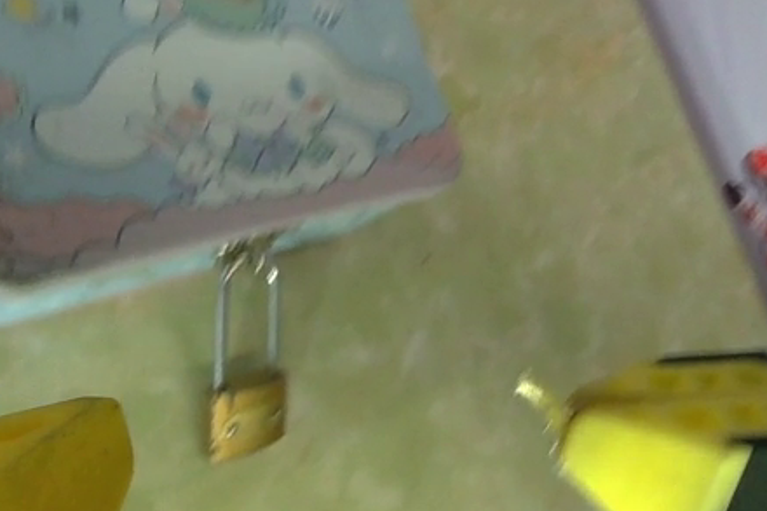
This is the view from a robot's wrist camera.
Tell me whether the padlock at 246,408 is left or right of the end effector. left
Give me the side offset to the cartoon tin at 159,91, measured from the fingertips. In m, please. left by 0.09 metres
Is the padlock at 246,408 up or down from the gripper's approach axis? down
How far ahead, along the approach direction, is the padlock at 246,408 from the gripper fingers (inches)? 4 inches
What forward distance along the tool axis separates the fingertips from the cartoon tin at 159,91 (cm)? 12 centimetres
